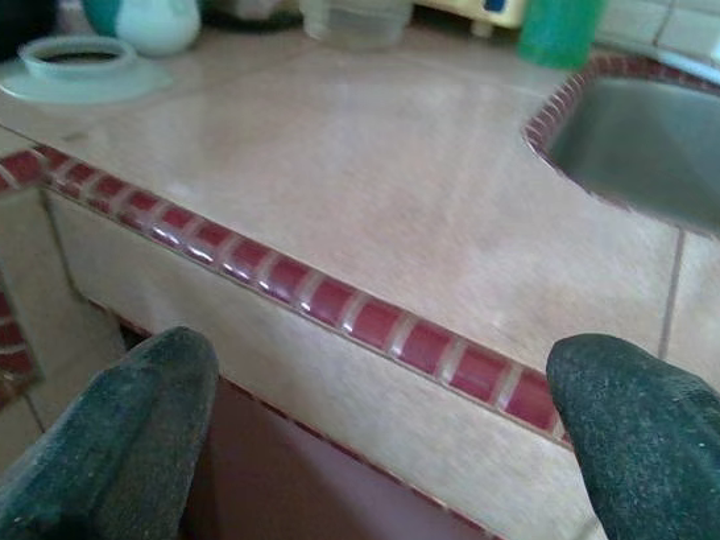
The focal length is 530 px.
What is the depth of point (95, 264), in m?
0.28
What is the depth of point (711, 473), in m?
0.06
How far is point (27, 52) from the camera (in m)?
0.33
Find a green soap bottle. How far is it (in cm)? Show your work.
Pixel: (559, 27)
Edge pixels: (526, 20), (592, 37)
Apparent span = √((592 - 526)² + (37 - 20)²) = 68 px
Real span ≈ 5.9 cm
Depth = focal length × real span / apparent span = 530 × 5.9 / 68 = 46.0 cm
